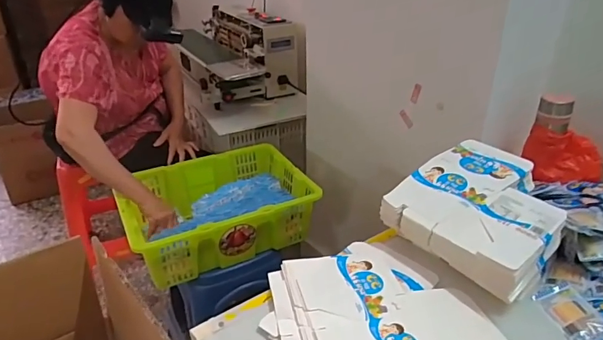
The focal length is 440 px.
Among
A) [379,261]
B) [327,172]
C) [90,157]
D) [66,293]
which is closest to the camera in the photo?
[66,293]

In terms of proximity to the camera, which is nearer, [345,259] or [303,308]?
[303,308]

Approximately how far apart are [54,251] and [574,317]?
68.8cm

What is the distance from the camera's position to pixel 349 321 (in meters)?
0.610

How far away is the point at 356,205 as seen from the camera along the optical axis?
1367 millimetres

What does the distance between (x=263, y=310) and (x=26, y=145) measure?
74.95 inches

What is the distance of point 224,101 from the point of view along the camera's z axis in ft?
4.937

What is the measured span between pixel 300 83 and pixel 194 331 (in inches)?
44.17

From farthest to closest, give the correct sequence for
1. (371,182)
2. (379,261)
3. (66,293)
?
1. (371,182)
2. (379,261)
3. (66,293)

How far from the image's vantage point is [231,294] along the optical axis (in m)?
1.132

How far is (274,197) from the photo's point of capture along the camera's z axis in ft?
4.062

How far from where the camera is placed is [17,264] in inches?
16.66

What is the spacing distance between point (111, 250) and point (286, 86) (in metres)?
0.935

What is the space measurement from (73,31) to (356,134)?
81.3 centimetres

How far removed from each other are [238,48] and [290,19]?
0.216m

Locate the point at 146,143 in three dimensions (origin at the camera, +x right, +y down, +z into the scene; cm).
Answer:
(-50.0, -8.6, 140.6)

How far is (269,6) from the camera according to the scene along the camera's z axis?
1754 millimetres

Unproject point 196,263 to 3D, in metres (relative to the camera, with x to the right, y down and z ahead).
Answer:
(-0.255, 0.227, 1.060)

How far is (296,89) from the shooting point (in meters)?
1.602

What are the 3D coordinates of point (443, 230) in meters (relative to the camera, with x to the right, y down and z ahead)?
(0.225, 0.096, 0.690)

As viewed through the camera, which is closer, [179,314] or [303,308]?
[303,308]

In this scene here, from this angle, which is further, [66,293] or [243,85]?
[243,85]

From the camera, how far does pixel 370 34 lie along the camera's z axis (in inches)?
44.78
